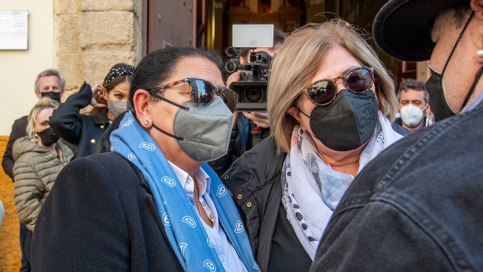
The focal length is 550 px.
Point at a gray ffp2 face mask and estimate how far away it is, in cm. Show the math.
Location: (202, 129)
Endpoints: (152, 124), (229, 137)
Size in pixels = √((229 − 152)² + (137 − 124)²) = 78 px
Actual size ≈ 17.0 cm
Depth = focal length × actual size ÷ size in pixels = 550 × 17.0 ÷ 78 = 119.9 cm
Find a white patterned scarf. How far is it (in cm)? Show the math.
Location: (321, 182)
Endpoints: (290, 222), (379, 112)
Size in pixels = √((379 − 290)² + (222 − 112)²) = 141 px
Actual size ≈ 32.7 cm
Depth = focal length × actual size ÷ size in pixels = 550 × 32.7 ÷ 141 = 127.6 cm
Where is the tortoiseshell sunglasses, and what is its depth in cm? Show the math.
Location: (207, 93)
Endpoints: (156, 88), (237, 100)
Size in pixels = √((237 − 156)² + (100 − 88)²) = 82 px
Actual size ≈ 18.5 cm
Depth = focal length × actual size ÷ size in pixels = 550 × 18.5 ÷ 82 = 124.1 cm
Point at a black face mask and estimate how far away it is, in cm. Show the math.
Location: (346, 120)
Endpoints: (314, 134), (376, 105)
Size in pixels = √((376 − 314)² + (134 − 105)²) = 68 px
Actual size ≈ 15.8 cm
Depth = focal length × actual size ÷ size in pixels = 550 × 15.8 ÷ 68 = 127.8 cm
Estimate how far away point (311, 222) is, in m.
1.199
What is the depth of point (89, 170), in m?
0.993
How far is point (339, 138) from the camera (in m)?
1.250
